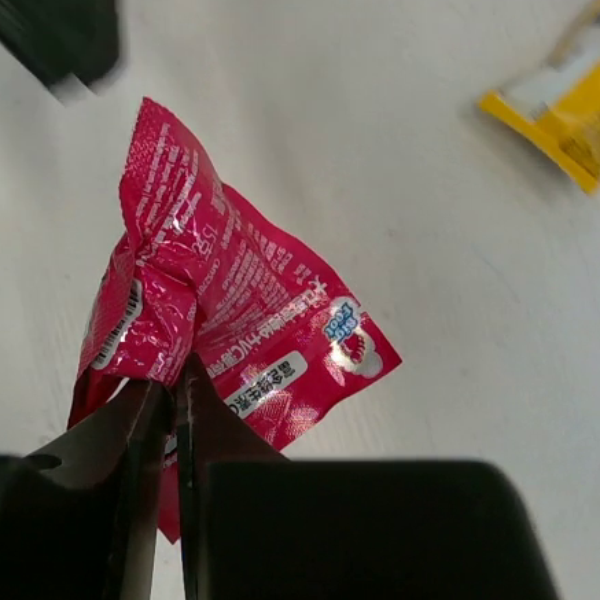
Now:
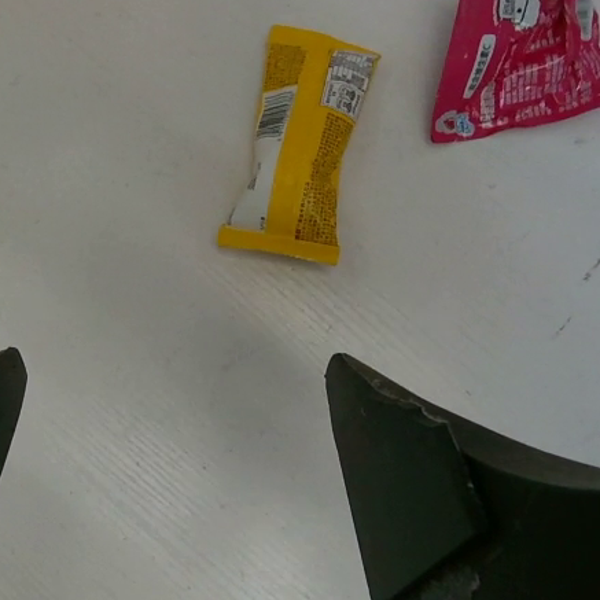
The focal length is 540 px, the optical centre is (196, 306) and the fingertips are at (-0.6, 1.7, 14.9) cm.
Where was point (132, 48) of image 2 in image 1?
out of view
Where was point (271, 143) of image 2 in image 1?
out of view
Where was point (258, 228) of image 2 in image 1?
[530, 116]
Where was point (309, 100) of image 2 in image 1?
out of view
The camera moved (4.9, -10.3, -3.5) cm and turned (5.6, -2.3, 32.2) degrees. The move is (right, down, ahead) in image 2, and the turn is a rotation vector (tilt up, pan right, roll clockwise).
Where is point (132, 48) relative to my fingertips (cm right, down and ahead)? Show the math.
Same point in image 1: out of view, so can't triangulate
Depth by eye ≈ 32.2 cm
Right of the camera = (x − centre x) × depth ÷ focal length = (132 − 196) × 32.2 ÷ 540 = -3.8 cm
Down from the camera = (y − centre y) × depth ÷ focal length = (48 − 306) × 32.2 ÷ 540 = -15.4 cm
From the fingertips = (right, down, depth) − fingertips = (-3.8, -15.4, 32.2) − (-0.6, 1.7, 14.9) = (-3.2, -17.1, 17.3) cm
Between the fingers? no
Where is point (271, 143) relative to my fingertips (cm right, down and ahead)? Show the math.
Same point in image 1: out of view, so can't triangulate
Depth by eye ≈ 28.7 cm
Right of the camera = (x − centre x) × depth ÷ focal length = (271 − 196) × 28.7 ÷ 540 = 4.0 cm
Down from the camera = (y − centre y) × depth ÷ focal length = (143 − 306) × 28.7 ÷ 540 = -8.7 cm
From the fingertips = (right, down, depth) − fingertips = (4.0, -8.7, 28.7) − (-0.6, 1.7, 14.9) = (4.6, -10.4, 13.8) cm
Between the fingers? no
